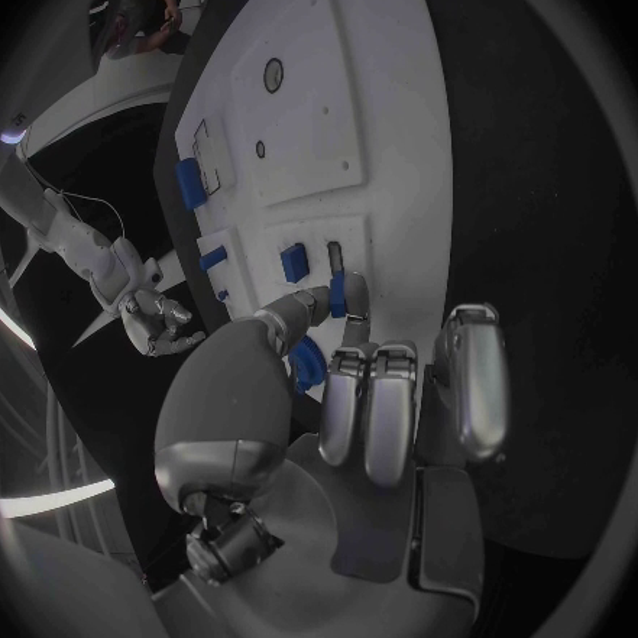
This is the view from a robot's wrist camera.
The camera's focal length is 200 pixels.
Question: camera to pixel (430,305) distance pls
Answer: approx. 0.12 m

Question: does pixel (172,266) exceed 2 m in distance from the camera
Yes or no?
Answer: no

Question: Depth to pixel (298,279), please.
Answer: approx. 0.16 m

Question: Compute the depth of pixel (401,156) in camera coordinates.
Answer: approx. 0.09 m

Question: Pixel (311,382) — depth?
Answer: approx. 0.24 m

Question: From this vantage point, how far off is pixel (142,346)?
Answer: approx. 0.27 m

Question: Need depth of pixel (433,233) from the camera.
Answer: approx. 0.10 m

